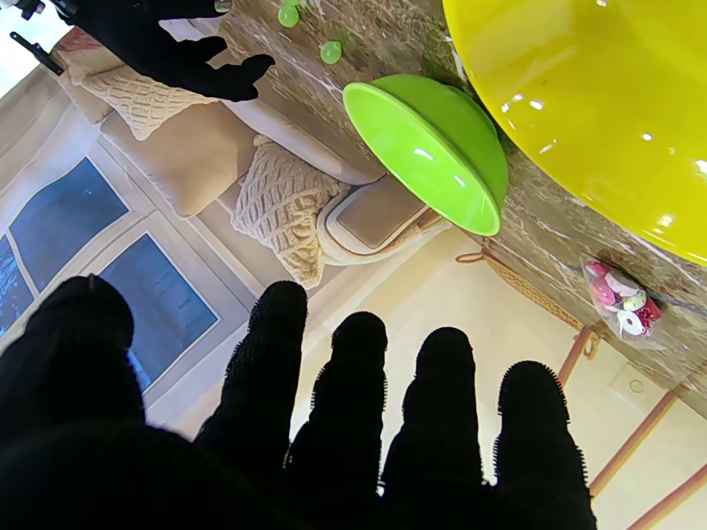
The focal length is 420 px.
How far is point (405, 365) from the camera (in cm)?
55.7
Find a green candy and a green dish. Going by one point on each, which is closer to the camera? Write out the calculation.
Green candy: at (287, 15), depth ≈ 37.6 cm
Green dish: at (422, 124), depth ≈ 23.9 cm
Depths: 23.9 < 37.6
Closer: green dish
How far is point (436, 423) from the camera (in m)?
0.100
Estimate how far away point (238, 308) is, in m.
0.606
